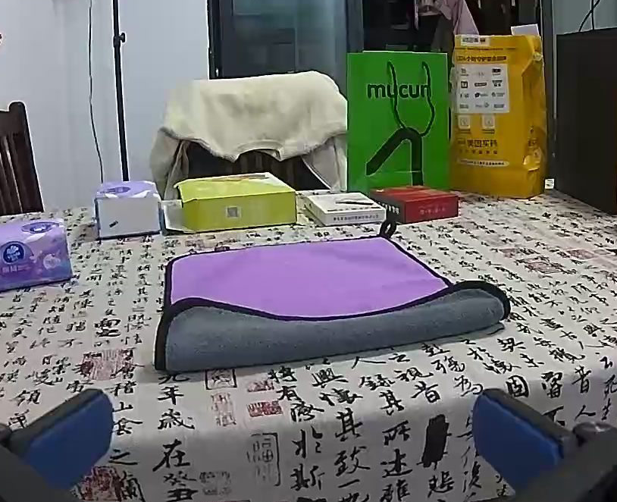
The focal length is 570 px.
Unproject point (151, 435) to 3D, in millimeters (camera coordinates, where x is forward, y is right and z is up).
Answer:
(337, -99, -117)

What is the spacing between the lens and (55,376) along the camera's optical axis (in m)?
0.40

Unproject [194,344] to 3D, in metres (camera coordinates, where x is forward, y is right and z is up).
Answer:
(0.410, -0.084, -0.069)

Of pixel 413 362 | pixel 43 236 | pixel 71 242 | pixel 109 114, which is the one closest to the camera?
pixel 413 362

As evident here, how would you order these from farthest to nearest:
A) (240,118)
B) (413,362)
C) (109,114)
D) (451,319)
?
(109,114), (240,118), (451,319), (413,362)

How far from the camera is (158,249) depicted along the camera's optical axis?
0.74 m

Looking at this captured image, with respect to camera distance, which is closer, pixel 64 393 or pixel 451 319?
pixel 64 393

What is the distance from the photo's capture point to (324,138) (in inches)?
70.11

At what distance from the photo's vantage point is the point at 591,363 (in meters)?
0.40

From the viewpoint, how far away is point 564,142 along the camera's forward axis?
1034mm

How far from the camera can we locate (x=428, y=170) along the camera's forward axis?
1.01 meters

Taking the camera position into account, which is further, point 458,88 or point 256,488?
point 458,88

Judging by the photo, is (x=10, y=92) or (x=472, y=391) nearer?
(x=472, y=391)

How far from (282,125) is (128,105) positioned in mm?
755

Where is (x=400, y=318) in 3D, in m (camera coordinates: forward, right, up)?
(0.459, 0.076, -0.055)

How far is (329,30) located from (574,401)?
2317mm

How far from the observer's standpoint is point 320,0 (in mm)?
2372

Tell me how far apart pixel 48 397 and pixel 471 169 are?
0.87 meters

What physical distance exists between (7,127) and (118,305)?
1035 millimetres

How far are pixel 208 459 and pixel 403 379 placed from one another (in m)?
0.15

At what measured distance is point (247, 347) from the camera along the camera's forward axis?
0.42 m

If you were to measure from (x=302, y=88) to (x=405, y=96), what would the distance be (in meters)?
0.87

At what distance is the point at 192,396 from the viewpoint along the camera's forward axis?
384mm
